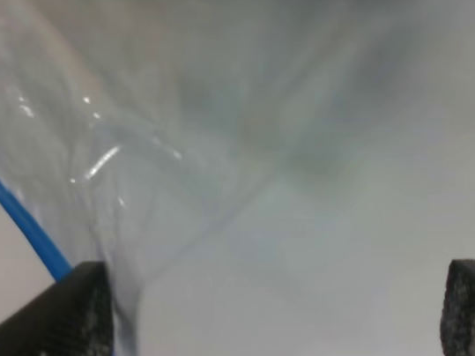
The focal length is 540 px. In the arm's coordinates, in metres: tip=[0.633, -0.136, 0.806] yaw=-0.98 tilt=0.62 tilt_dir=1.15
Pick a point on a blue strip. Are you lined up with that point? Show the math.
Blue strip: pixel (20, 214)
Where the gripper would land, going straight down: (332, 270)
Gap right in the image ≈ -0.138 m
Gap up in the image ≈ 0.020 m
Image right, in the arm's axes = (cos(yaw), sin(yaw)) = (cos(-0.98), sin(-0.98)) = (0.557, -0.830)
Image up, in the arm's axes = (-sin(yaw), cos(yaw)) = (0.830, 0.557)
Move = gap right × image right + gap up × image up = -0.138 × (0.557, -0.830) + 0.020 × (0.830, 0.557) = (-0.060, 0.126) m
New position = tip + move = (0.633, -0.136) + (-0.060, 0.126) = (0.573, -0.010) m
Length of the move = √((-0.060)² + 0.126²) = 0.140 m
Lined up (within 0.02 m)? 0.140 ≥ 0.02, so no
